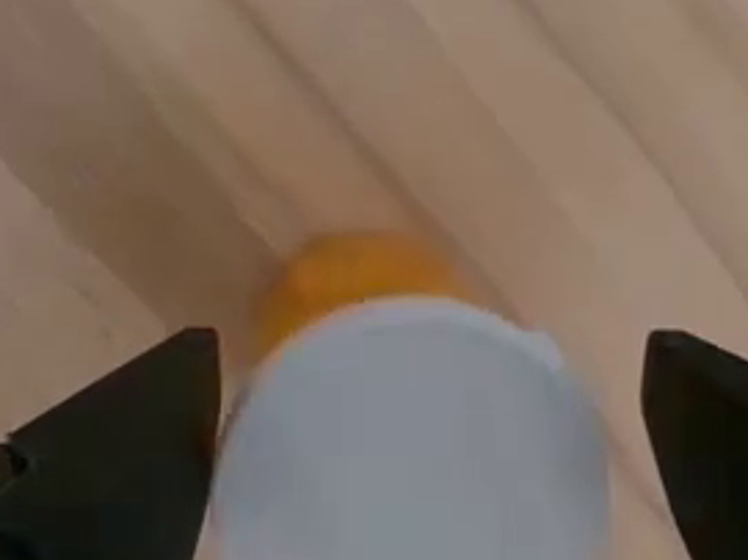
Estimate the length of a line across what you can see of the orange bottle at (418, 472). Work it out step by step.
Actual size: about 4.3 cm
Edge pixels: (226, 418), (606, 525)
Size in the image = sqrt((606 - 226)^2 + (525 - 418)^2) = 395 px
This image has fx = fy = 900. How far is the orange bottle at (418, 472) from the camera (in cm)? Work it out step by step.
Distance from the camera = focal length * actual size / size in the image = 900 * 4.3 / 395 = 9.8 cm
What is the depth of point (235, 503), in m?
0.10
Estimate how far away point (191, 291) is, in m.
0.16
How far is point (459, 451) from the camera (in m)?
0.10
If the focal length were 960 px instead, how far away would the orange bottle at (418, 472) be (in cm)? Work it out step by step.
Distance from the camera = focal length * actual size / size in the image = 960 * 4.3 / 395 = 10.5 cm
